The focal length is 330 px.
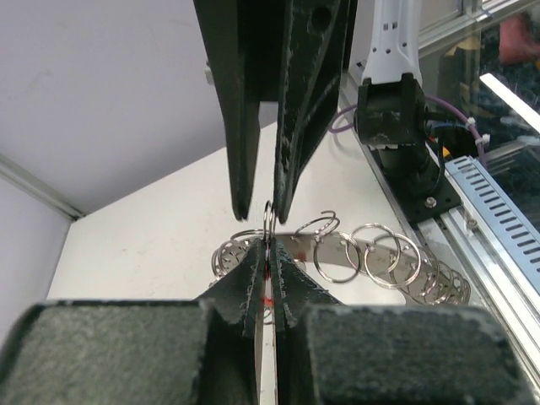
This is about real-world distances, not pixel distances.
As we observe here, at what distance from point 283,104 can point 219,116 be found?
2.018ft

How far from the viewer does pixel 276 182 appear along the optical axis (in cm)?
13.7

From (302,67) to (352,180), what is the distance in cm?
40.8

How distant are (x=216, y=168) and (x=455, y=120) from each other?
0.436 meters

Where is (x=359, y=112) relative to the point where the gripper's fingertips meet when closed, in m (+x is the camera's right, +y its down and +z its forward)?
(0.107, -0.130, 0.247)

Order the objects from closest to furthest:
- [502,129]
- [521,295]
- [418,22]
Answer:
1. [521,295]
2. [418,22]
3. [502,129]

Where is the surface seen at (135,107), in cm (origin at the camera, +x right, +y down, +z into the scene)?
(-27.6, -20.1, 67.4)

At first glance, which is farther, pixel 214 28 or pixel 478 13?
pixel 478 13

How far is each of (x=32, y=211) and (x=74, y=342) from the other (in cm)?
90.2

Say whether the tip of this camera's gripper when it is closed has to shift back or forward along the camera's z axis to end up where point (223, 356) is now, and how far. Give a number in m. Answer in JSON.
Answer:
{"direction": "back", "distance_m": 0.108}

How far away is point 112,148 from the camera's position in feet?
2.428

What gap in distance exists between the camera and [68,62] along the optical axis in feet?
1.940

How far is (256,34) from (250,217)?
0.438 meters

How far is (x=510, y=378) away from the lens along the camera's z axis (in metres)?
0.030

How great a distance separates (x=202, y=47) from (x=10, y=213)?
21.48 inches

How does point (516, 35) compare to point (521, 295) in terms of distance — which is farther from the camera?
point (516, 35)

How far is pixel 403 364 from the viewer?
0.030 meters

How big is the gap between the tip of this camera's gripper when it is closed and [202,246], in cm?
44.3

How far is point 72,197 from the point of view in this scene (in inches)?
32.89

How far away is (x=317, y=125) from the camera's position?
166 mm

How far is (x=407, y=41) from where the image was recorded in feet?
1.221

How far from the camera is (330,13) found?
119 mm

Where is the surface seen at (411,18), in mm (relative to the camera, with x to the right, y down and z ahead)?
(160, -213, 371)

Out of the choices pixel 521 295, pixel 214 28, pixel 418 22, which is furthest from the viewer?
pixel 418 22

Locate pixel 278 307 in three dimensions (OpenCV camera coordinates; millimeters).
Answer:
(2, 23, 75)

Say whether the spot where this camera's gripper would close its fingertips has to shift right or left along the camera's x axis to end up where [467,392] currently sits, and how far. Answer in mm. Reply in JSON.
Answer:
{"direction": "right", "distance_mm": 18}

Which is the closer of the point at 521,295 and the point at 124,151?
the point at 521,295
